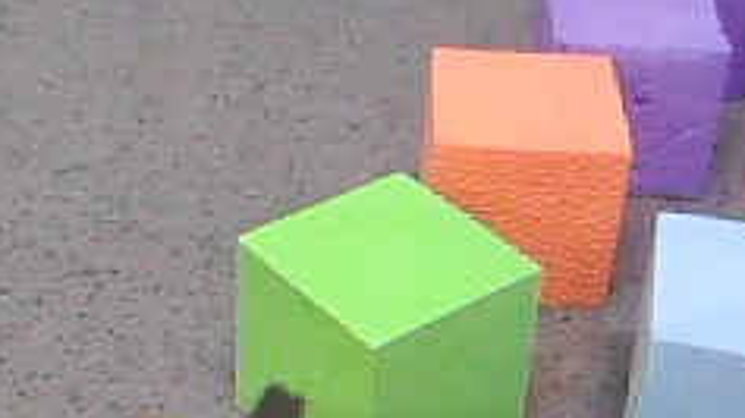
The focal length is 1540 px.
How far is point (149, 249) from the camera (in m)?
0.528
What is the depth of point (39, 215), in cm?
54.5
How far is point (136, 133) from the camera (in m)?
0.589
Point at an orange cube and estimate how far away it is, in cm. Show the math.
Position in the image: (529, 127)
Endpoints: (426, 172), (627, 182)
Size in the image = √((627 − 426)² + (182 − 172)²) = 201 px
Actual size ≈ 6.1 cm
Depth = focal length × actual size ÷ size in the image = 1540 × 6.1 ÷ 201 = 46.7 cm
